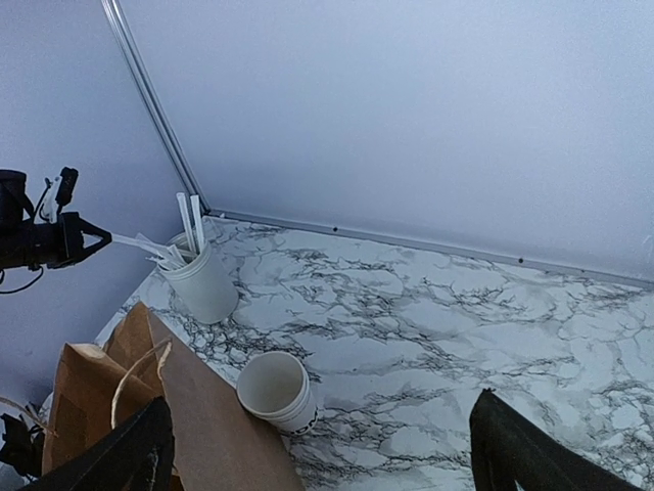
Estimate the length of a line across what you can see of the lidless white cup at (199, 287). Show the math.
Real size ≈ 9.7 cm
Edges: (180, 298), (225, 273)
Apparent size = sqrt((225 - 180)^2 + (298 - 273)^2) = 51 px
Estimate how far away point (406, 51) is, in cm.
47.1
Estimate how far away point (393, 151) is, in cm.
60.7
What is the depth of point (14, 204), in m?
0.32
